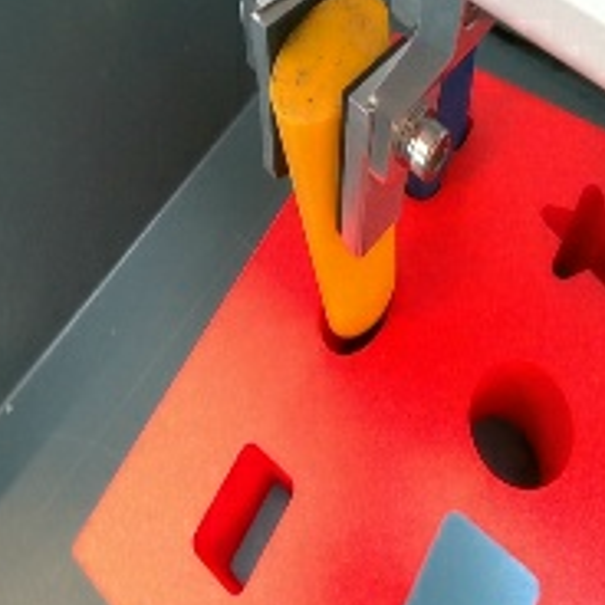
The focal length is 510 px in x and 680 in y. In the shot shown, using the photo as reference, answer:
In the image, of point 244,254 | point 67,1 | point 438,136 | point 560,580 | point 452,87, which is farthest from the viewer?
point 244,254

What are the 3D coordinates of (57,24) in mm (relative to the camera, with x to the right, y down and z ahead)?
(-116, -99, 240)

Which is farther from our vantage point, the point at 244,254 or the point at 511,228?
the point at 244,254

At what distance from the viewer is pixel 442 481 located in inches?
7.01

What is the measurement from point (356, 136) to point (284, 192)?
0.602 ft

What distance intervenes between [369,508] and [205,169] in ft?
0.635

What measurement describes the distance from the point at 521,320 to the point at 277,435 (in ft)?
0.320

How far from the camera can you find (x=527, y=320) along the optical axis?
193mm

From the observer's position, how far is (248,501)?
0.716 feet

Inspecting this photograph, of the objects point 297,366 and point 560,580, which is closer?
point 560,580

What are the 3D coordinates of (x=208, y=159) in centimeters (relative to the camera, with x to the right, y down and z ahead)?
(-5.7, -6.6, 31.3)

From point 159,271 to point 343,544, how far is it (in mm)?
166

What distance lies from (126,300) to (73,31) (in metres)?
0.107

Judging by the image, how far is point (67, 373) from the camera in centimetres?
27.6

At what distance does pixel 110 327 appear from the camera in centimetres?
28.3

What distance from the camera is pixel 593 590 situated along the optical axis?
0.524 ft

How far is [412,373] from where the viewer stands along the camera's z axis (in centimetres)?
19.4

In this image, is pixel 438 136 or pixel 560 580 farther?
pixel 560 580

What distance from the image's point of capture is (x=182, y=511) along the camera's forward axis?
0.190m

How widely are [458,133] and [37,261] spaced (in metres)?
0.214

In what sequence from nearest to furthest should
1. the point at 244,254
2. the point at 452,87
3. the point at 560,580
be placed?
the point at 560,580, the point at 452,87, the point at 244,254

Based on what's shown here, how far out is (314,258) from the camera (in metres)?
0.160

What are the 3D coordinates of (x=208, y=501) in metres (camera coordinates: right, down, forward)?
(-0.034, 0.055, 0.189)
